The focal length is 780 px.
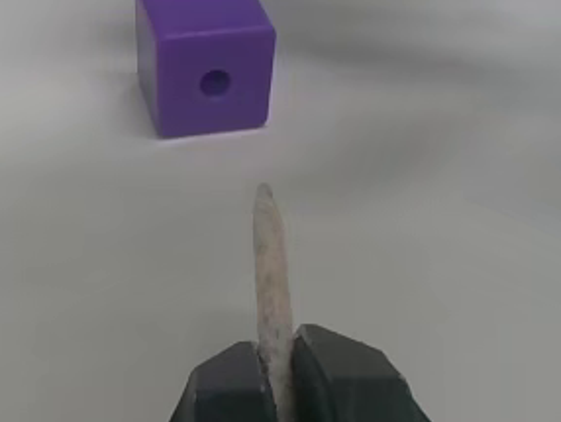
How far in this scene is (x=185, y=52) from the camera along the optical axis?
6.98 inches

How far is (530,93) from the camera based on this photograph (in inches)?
8.79

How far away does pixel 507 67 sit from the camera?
0.763ft

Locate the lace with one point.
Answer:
(269,275)

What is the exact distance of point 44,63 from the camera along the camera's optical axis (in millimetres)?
212

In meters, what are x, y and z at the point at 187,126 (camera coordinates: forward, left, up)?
(0.191, 0.023, 0.020)

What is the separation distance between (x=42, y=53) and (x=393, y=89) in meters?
0.097

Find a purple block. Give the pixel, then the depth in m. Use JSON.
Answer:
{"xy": [204, 52], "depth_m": 0.179}

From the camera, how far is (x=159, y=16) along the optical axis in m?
0.180

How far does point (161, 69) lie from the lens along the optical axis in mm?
179

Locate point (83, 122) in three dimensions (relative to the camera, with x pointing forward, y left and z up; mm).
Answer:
(194, 50, 22)

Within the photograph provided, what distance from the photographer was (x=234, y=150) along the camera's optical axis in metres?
0.192

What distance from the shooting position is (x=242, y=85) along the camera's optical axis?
18.8 centimetres

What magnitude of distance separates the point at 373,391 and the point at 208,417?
17 millimetres
